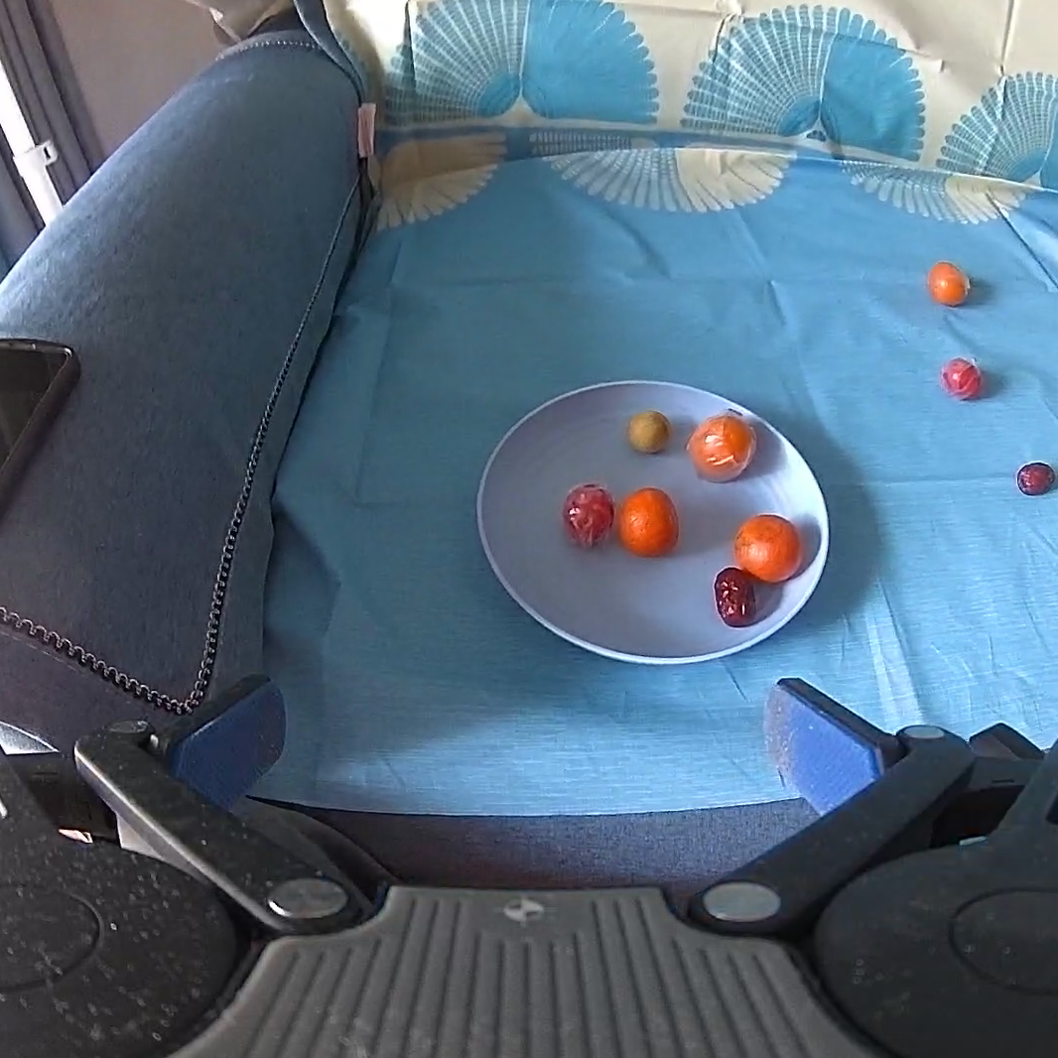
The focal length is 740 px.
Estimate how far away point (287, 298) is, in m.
0.482
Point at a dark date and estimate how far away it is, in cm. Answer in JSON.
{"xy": [1034, 477], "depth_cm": 41.8}
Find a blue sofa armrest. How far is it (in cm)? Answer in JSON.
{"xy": [174, 397], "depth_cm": 34.8}
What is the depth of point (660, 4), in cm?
57.8
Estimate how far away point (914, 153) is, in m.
0.660
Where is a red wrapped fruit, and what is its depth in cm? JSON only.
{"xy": [962, 378], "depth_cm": 47.0}
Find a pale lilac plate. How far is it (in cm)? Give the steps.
Pixel: (540, 577)
Edge pixels: (476, 521), (828, 521)
Size in pixels = 828 - 476 = 352 px
Physical size ~ 19.9 cm
Distance from the camera = focal length * physical size / size in pixels = 740 * 19.9 / 352 = 41.8 cm
